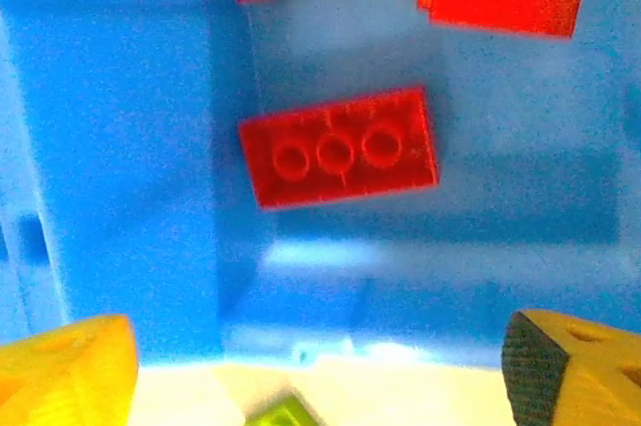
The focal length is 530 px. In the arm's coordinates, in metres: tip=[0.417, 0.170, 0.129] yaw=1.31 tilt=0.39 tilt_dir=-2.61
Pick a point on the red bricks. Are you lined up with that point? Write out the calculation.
Red bricks: at (338, 149)
Where the gripper would land: (392, 201)
Gap right in the picture ~ -0.019 m
Gap up in the picture ~ 0.016 m
Picture right, in the arm's axes = (cos(yaw), sin(yaw)) = (cos(1.31), sin(1.31)) = (0.258, 0.966)
Picture up, in the arm's axes = (-sin(yaw), cos(yaw)) = (-0.966, 0.258)
Move = gap right * picture right + gap up * picture up = -0.019 * (0.258, 0.966) + 0.016 * (-0.966, 0.258) = (-0.020, -0.014) m
Goal = tip + move = (0.417, 0.170) + (-0.020, -0.014) = (0.397, 0.156) m
Distance to move = sqrt((-0.020)**2 + (-0.014)**2) = 0.024 m
Lined up (within 0.02 m)? 0.024 >= 0.02, so no
